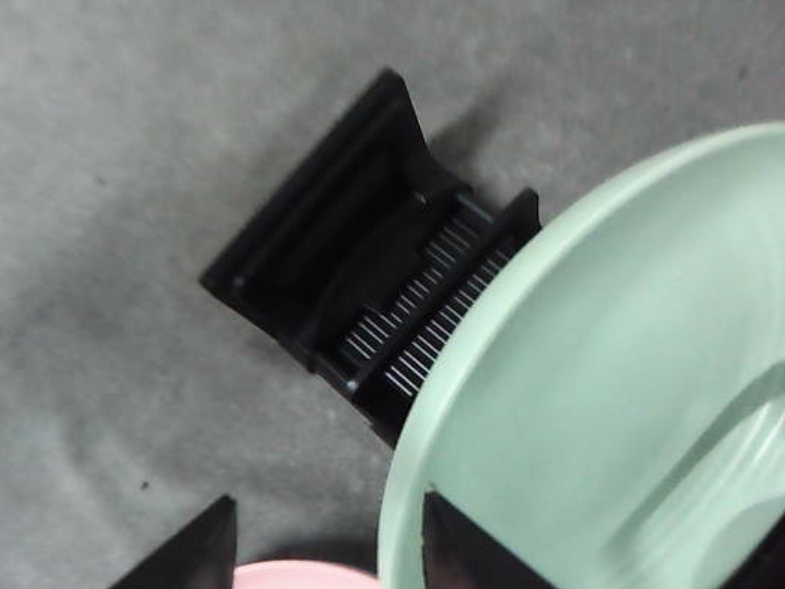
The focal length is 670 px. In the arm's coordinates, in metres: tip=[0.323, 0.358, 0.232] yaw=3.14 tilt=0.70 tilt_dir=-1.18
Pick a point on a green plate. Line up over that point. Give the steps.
Green plate: at (601, 416)
Spot straight below the gripper: (377, 522)
Error right in the picture ≈ 0.057 m
Error up in the picture ≈ 0.036 m
Picture right, in the arm's axes = (cos(yaw), sin(yaw)) = (cos(3.14), sin(3.14)) = (-1.000, 0.002)
Picture up, in the arm's axes = (-sin(yaw), cos(yaw)) = (-0.002, -1.000)
Move = error right × picture right + error up × picture up = 0.057 × (-1.000, 0.002) + 0.036 × (-0.002, -1.000) = (-0.057, -0.036) m
Goal = tip + move = (0.323, 0.358) + (-0.057, -0.036) = (0.266, 0.322) m
Distance to move = √((-0.057)² + (-0.036)²) = 0.067 m
Lined up already (within 0.02 m)? 0.067 ≥ 0.02, so no
